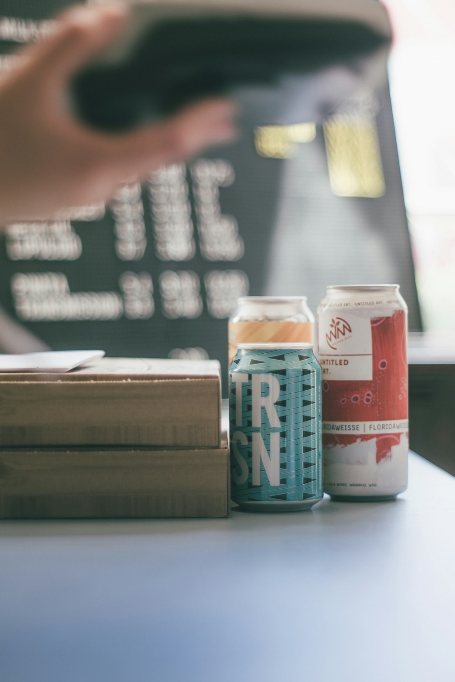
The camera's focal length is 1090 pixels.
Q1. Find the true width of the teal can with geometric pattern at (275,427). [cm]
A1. 6 cm

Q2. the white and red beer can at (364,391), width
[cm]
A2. 6 cm

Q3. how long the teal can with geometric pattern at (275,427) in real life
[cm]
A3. 12 cm

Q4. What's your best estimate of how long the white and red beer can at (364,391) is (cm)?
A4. 15 cm

